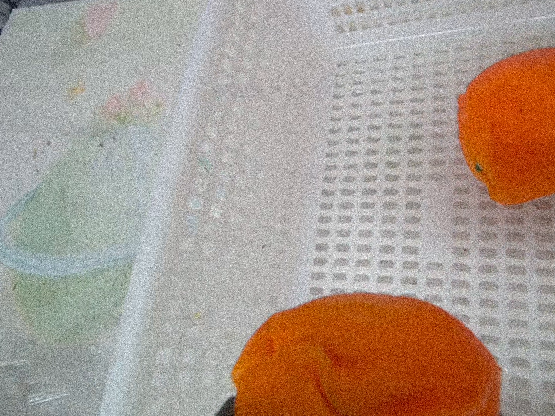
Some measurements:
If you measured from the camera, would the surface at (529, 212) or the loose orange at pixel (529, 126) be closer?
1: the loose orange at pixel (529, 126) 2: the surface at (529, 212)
1: the loose orange at pixel (529, 126)
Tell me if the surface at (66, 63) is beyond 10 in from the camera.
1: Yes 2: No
1: Yes
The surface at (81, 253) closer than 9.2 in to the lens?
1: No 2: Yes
1: No
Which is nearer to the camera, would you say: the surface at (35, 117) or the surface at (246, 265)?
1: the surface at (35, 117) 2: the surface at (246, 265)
2: the surface at (246, 265)
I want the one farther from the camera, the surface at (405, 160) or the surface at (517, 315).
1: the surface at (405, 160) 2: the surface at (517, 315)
1: the surface at (405, 160)
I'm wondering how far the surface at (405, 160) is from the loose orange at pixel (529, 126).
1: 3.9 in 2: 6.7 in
1: 3.9 in
